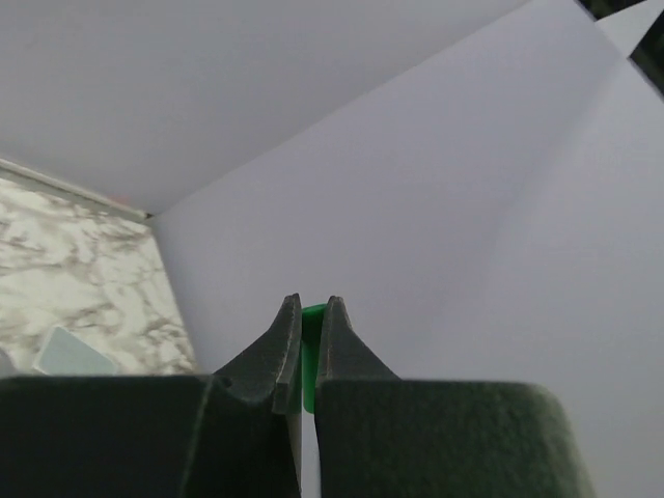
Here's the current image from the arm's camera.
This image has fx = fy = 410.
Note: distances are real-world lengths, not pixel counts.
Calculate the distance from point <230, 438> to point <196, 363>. ~0.788m.
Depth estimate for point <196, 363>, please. ~0.771m.
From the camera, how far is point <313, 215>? ~0.797m.
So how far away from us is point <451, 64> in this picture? ~0.757m.
